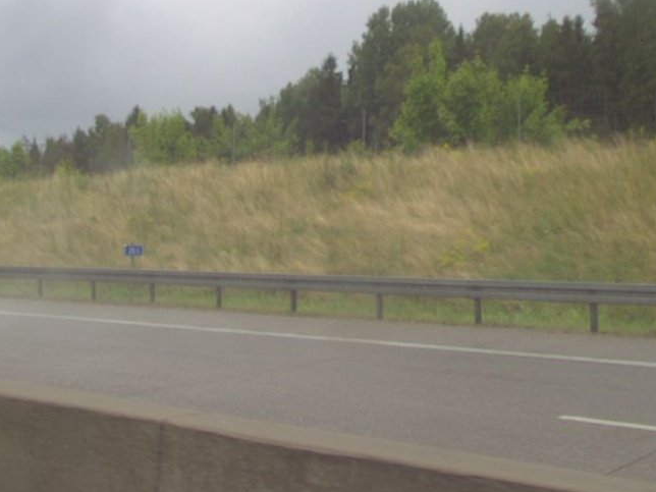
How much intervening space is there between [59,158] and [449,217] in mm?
18426

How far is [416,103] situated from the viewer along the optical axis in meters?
30.5

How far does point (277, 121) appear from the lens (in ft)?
121

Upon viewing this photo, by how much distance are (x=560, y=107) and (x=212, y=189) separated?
34.1 feet

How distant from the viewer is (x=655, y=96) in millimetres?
73973

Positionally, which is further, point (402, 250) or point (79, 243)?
point (79, 243)

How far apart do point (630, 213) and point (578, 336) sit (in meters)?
8.11

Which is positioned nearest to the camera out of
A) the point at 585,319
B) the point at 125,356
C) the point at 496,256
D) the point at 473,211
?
the point at 125,356

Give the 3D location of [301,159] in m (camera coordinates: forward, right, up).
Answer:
(30.31, -0.85, 2.51)

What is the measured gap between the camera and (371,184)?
1069 inches

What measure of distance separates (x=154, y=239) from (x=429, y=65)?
31.6 ft

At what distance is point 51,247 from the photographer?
3142 centimetres

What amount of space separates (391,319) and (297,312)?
217 cm

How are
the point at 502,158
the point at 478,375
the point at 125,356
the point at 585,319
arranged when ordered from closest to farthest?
the point at 478,375 → the point at 125,356 → the point at 585,319 → the point at 502,158

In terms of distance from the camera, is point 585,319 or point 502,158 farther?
point 502,158

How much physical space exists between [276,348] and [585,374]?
402cm

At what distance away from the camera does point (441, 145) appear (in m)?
27.4

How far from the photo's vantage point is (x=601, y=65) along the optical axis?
252 ft

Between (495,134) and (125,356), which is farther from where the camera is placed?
(495,134)

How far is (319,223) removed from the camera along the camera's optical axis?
2628 centimetres

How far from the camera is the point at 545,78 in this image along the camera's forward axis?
93.3ft

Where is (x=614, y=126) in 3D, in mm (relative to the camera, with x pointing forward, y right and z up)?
(24576, 6762, 2766)

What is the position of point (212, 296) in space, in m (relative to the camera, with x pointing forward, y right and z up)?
(21.75, -2.51, -1.05)
